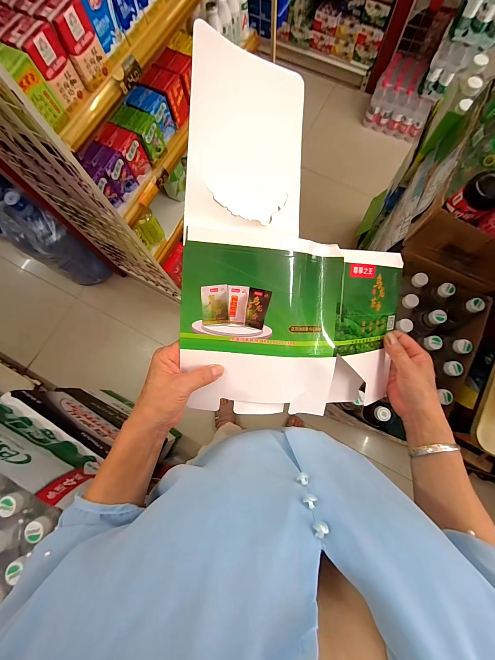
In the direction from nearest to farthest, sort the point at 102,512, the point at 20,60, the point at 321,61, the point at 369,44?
the point at 102,512 → the point at 20,60 → the point at 369,44 → the point at 321,61

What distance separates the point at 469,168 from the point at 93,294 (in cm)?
150.9

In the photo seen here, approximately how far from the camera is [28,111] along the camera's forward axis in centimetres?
42.7

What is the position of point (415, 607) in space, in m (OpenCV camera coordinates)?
(0.085, 0.140, 0.143)

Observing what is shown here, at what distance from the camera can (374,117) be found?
4.979ft

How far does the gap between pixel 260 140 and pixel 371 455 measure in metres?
1.201

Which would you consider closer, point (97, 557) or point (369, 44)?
point (97, 557)

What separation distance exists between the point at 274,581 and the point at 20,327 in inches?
65.82

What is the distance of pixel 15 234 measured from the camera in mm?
1024

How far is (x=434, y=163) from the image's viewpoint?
69.6 cm

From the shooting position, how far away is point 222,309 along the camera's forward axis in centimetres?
30.6

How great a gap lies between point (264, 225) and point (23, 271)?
1.594 m

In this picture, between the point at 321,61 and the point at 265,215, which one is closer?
the point at 265,215

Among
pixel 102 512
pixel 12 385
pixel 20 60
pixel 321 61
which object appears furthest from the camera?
pixel 321 61

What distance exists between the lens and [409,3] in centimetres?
124.8

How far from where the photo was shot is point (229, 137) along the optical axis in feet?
0.955

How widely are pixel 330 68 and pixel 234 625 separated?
7.340 feet

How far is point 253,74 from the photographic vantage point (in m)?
0.298

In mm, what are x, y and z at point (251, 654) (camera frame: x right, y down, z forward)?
(2, 146, 126)

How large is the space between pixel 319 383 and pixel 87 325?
54.21 inches

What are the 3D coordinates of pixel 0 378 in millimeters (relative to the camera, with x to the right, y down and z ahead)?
(-1044, 205, 1193)

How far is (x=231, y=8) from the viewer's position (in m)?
0.782
